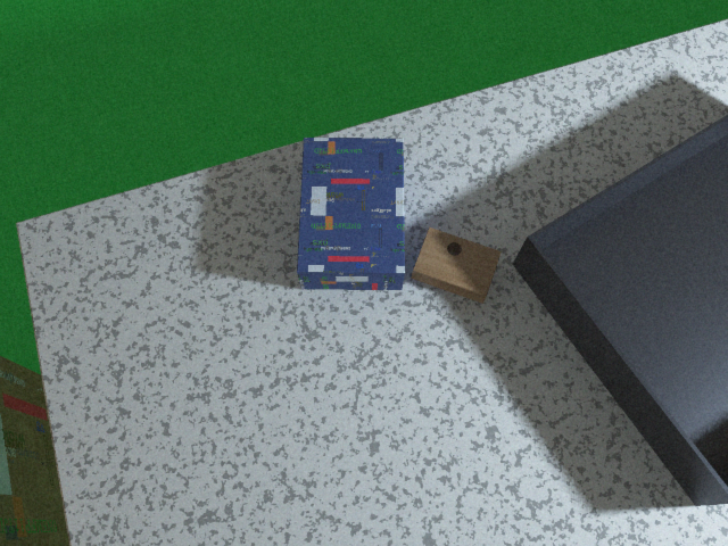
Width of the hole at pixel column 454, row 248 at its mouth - 0.012 meters
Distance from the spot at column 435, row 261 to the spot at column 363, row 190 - 0.082 meters
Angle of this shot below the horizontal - 69 deg
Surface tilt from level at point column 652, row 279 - 0 deg
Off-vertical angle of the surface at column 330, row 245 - 90 deg
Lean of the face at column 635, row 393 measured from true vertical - 0 deg
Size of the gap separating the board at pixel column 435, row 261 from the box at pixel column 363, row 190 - 0.008 meters
